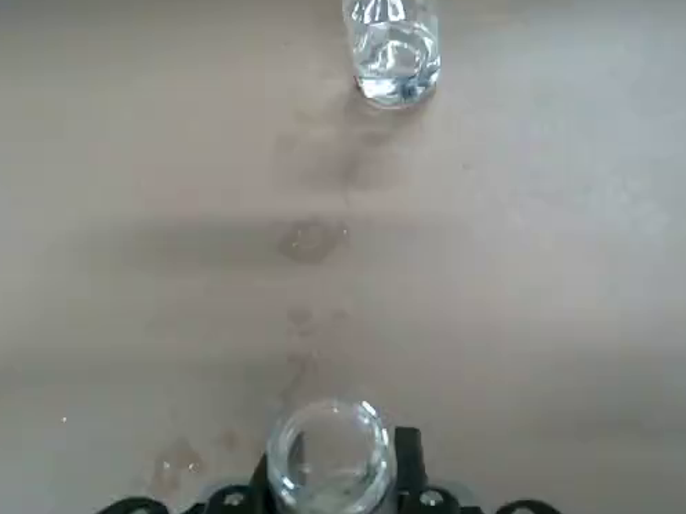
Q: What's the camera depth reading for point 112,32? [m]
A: About 0.460 m.
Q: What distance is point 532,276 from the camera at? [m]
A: I'd say 0.282 m.
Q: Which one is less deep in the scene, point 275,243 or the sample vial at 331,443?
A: That's the sample vial at 331,443.
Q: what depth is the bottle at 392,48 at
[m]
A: I'd say 0.327 m.
